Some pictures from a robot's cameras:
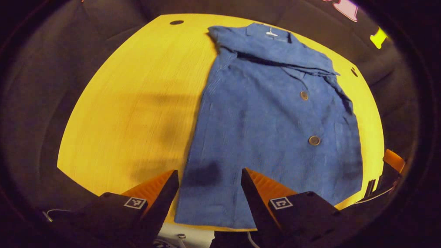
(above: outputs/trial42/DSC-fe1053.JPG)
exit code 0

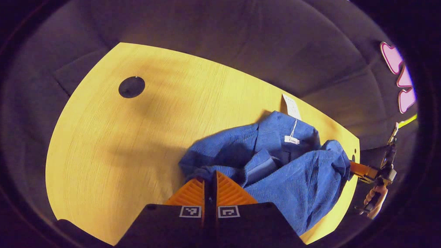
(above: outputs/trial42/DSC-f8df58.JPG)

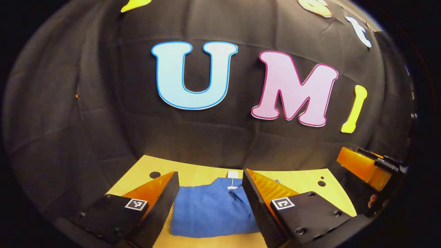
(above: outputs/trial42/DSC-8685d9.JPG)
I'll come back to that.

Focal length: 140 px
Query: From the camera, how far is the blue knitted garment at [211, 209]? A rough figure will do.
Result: 46 cm.
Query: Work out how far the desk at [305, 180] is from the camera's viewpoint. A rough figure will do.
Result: 59 cm.
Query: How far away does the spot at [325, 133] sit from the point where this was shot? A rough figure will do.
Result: 54 cm.
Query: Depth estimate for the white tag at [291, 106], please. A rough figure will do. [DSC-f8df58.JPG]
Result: 33 cm.
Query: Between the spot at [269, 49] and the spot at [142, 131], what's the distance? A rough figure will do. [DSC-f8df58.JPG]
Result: 30 cm.
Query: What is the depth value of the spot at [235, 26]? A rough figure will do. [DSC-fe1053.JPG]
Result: 37 cm.
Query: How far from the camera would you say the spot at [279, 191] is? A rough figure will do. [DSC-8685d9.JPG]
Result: 10 cm.
